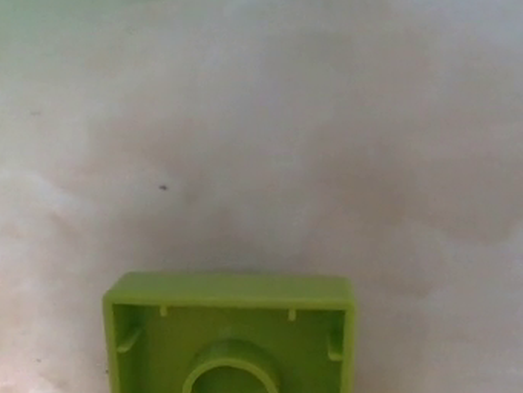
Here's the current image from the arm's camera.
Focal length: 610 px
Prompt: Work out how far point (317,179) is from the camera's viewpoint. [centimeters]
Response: 8.9 cm.

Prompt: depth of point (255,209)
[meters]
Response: 0.090 m.

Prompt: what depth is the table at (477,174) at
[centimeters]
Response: 8.8 cm.

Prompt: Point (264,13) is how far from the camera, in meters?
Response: 0.086 m.

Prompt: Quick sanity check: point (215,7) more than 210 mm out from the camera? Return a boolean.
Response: False

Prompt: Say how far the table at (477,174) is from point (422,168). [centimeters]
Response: 0.8 cm.

